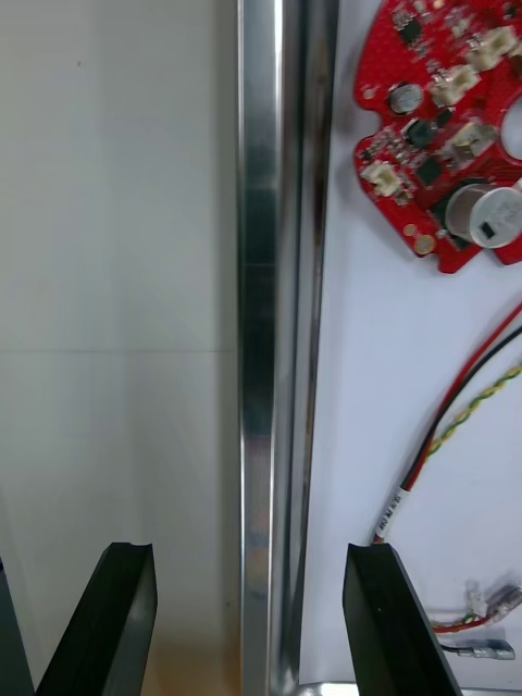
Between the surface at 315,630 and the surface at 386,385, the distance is 12 cm.
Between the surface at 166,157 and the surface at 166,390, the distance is 8 cm.
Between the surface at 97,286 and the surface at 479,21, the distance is 13 cm.
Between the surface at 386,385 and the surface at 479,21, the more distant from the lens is the surface at 386,385.
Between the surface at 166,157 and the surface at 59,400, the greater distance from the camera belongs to the surface at 59,400.
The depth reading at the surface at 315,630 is 19 cm.
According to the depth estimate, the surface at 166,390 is 16 cm from the camera.
